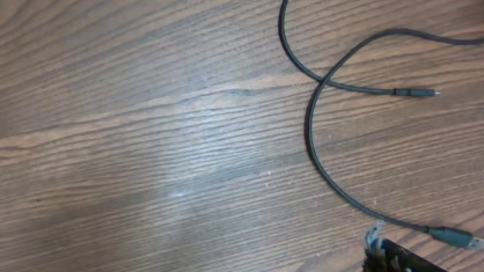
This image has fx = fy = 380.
the small plug near 459,239 from gripper fingertips (inches) = 13.3
